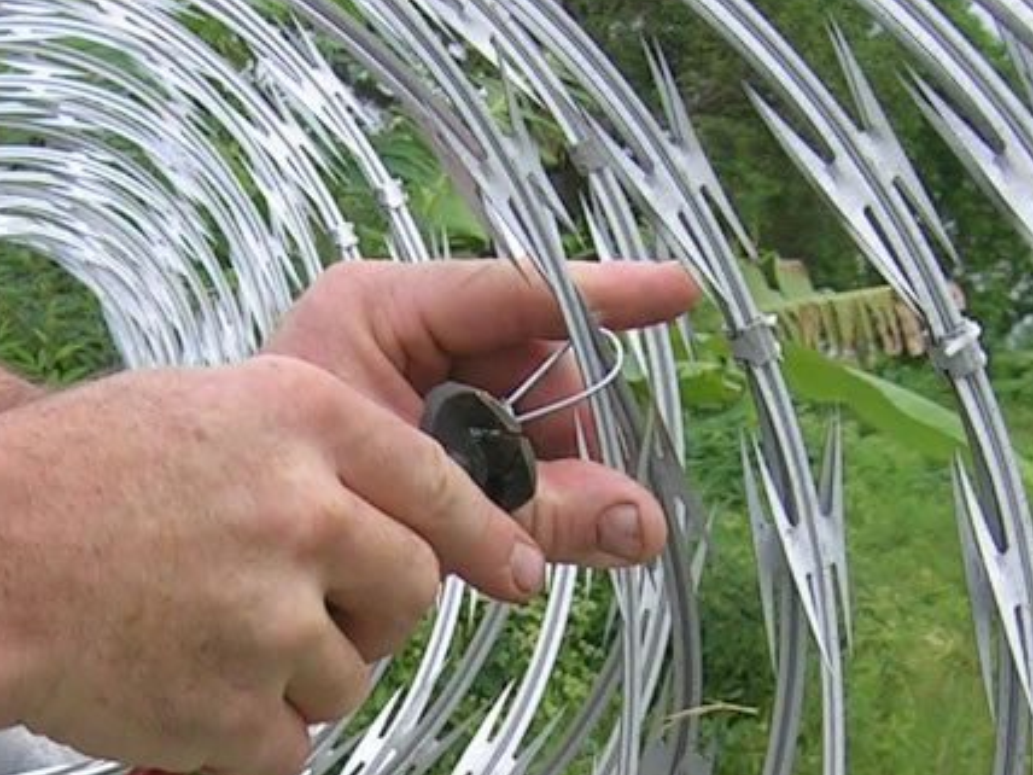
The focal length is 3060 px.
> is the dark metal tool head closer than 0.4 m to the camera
No
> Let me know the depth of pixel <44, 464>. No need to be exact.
0.79 m
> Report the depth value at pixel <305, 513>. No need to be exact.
0.81 m
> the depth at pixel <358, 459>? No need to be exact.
0.83 m
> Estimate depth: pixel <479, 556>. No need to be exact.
0.87 m
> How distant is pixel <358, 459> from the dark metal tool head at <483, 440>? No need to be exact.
0.12 m
